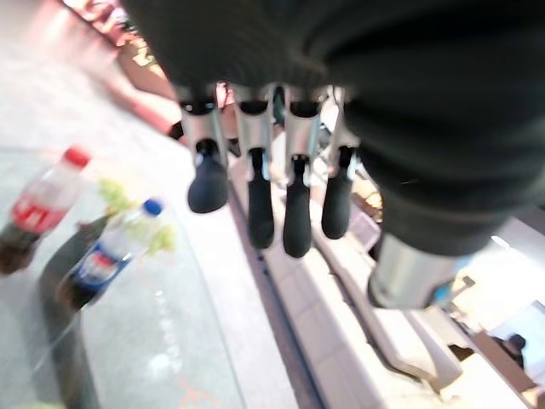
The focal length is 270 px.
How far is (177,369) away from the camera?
489 millimetres

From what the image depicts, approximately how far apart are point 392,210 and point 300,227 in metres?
0.07

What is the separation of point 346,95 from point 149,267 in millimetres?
642

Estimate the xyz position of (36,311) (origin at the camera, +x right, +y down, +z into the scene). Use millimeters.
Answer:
(-352, 133, 382)

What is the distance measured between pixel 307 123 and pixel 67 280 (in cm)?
48.2

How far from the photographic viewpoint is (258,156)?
0.425 ft

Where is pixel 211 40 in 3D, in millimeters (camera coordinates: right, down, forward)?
(-17, -46, 67)

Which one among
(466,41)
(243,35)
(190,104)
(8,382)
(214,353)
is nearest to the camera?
(466,41)

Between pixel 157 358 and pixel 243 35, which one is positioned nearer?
pixel 243 35

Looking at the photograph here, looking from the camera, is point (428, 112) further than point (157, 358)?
No

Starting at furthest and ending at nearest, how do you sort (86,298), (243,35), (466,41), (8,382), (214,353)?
(214,353) > (86,298) > (8,382) > (243,35) > (466,41)

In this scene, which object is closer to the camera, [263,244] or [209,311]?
[263,244]

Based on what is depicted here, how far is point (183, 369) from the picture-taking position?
0.50 meters

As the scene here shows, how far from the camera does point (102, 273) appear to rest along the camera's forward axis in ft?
1.31

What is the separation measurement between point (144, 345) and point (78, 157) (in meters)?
0.33

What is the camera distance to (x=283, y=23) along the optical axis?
56 mm

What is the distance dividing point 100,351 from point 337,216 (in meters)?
0.46

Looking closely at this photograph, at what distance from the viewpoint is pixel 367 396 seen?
1195 mm

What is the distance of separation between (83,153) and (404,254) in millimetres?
404

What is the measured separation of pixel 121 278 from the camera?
0.53m

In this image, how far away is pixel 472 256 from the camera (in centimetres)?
6.8

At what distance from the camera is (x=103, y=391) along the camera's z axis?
379mm

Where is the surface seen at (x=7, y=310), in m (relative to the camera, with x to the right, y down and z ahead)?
(-0.370, 0.124, 0.357)
